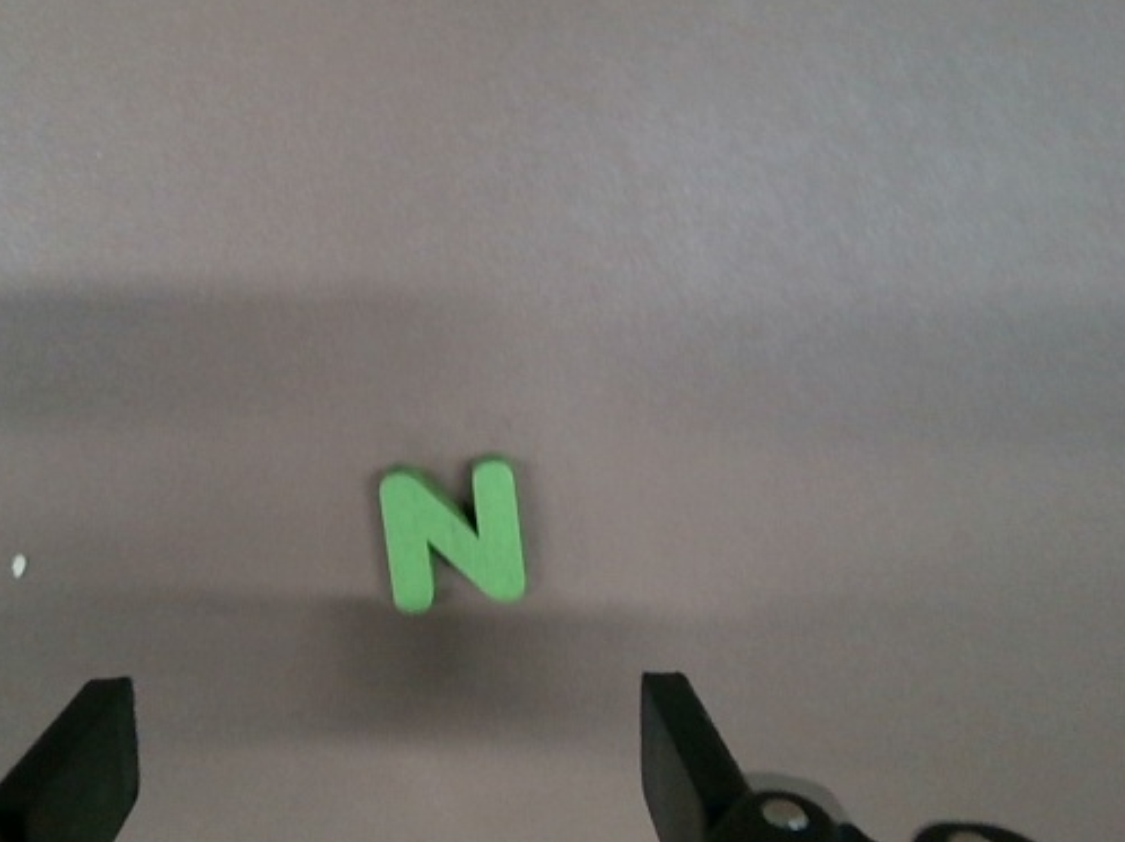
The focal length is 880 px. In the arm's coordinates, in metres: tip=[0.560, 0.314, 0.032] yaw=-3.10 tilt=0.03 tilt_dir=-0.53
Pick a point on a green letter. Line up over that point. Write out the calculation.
Green letter: pixel (423, 522)
Spot straight below the gripper: (401, 614)
Gap right in the image ≈ 0.006 m
Gap up in the image ≈ 0.024 m
Image right, in the arm's axes = (cos(yaw), sin(yaw)) = (cos(-3.10), sin(-3.10)) = (-0.999, -0.042)
Image up, in the arm's axes = (-sin(yaw), cos(yaw)) = (0.042, -0.999)
Move = gap right × image right + gap up × image up = 0.006 × (-0.999, -0.042) + 0.024 × (0.042, -0.999) = (-0.005, -0.024) m
Target = tip + move = (0.560, 0.314) + (-0.005, -0.024) = (0.555, 0.290) m
Length of the move = √((-0.005)² + (-0.024)²) = 0.025 m
Lined up before moving (within 0.02 m)? 0.025 ≥ 0.02, so no
